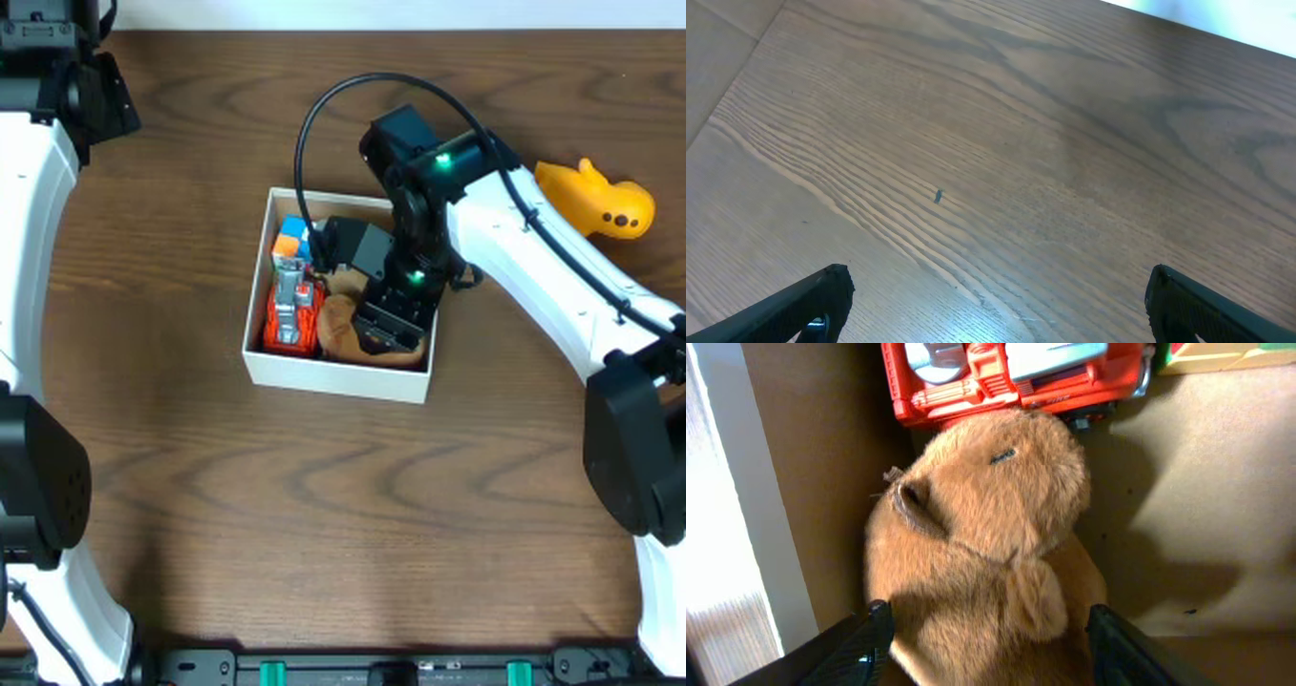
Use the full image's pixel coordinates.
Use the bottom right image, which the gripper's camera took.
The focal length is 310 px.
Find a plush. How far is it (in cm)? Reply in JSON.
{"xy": [982, 524], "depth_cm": 8.8}
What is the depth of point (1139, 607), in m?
0.16
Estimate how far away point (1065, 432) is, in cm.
9.1
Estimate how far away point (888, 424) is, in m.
0.14
